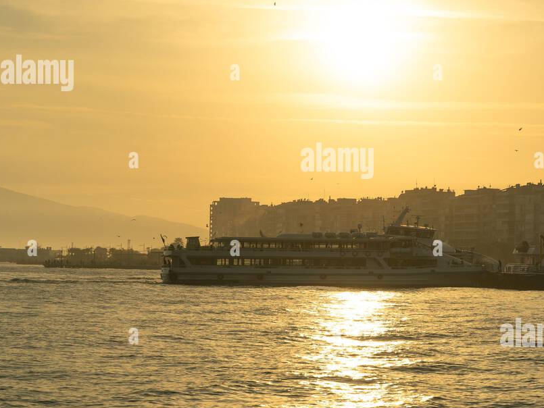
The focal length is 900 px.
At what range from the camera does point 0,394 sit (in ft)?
111

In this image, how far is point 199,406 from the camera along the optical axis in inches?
1197

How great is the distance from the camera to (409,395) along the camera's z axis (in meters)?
32.4

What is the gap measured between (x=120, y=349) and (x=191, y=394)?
16.5 m

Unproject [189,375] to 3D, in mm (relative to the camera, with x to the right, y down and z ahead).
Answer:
(-3435, 7208, 38162)

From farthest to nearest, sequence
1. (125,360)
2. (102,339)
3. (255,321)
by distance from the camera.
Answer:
1. (255,321)
2. (102,339)
3. (125,360)

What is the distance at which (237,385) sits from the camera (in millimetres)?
35407

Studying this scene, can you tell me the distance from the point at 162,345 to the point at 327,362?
11405mm

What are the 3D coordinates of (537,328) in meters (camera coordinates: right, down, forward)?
(18.20, 8.57, 60.74)

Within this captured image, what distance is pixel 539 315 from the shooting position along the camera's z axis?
2938 inches

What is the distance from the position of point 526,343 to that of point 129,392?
1043 inches

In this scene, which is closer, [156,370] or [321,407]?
[321,407]

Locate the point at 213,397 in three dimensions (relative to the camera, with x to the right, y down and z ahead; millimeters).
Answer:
(-2055, 6898, 32386)

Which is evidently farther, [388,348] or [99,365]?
[388,348]

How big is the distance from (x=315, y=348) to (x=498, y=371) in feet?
42.4

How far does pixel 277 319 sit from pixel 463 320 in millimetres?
14365

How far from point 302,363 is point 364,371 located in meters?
3.88

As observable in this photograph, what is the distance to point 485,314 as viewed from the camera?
7526cm

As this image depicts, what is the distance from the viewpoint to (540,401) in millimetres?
31023

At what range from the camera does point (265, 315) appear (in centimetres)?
7392

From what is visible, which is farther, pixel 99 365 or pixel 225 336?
pixel 225 336

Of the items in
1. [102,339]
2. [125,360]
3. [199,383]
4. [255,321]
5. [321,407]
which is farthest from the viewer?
[255,321]

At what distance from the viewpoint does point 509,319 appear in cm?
6982
